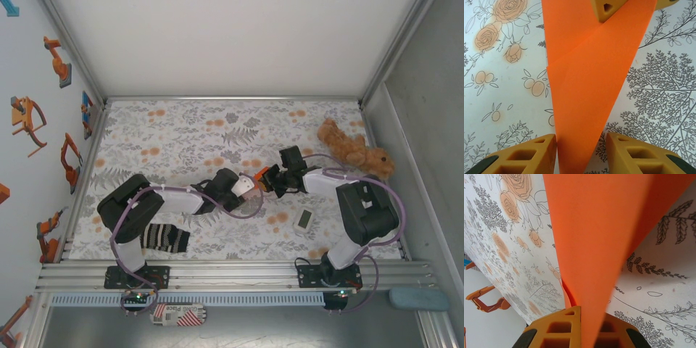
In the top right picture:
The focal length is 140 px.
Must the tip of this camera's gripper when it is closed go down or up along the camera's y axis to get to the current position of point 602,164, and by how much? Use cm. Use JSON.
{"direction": "down", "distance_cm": 1.7}

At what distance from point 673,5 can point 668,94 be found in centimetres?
7.2

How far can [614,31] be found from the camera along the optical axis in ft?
0.263

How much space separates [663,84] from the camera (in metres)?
0.099

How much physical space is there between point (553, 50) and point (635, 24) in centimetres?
6.7

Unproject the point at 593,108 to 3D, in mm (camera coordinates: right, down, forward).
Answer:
(10, 14, 89)

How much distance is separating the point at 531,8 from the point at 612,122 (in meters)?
0.131

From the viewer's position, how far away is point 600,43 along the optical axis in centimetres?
8.7

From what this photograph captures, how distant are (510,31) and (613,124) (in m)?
0.129

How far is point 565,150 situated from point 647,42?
0.100m

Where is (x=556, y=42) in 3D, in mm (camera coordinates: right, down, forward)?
(-19, -37, 120)

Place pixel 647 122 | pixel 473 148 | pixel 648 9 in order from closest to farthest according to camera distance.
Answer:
pixel 648 9 → pixel 647 122 → pixel 473 148

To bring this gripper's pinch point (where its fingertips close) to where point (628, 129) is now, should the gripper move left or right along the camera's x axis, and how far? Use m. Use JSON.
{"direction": "right", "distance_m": 0.032}

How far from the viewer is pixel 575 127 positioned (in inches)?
3.67

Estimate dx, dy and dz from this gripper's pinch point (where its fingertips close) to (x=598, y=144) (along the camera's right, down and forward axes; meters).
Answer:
(0.012, 0.005, 0.005)

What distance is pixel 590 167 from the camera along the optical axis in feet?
0.314

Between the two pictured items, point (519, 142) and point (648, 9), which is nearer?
point (648, 9)

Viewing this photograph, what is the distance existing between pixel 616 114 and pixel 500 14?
152 mm

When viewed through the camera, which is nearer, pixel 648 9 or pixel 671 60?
pixel 648 9

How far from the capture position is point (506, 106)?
120 millimetres

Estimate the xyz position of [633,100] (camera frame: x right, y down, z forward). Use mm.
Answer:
(39, 10, 101)

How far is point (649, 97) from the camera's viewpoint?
3.91 inches

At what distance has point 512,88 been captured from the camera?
0.123 m

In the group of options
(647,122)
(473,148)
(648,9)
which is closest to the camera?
(648,9)

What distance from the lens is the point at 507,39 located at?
0.137 m

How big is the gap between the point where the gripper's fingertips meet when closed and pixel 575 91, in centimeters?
3.2

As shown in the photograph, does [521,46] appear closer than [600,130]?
No
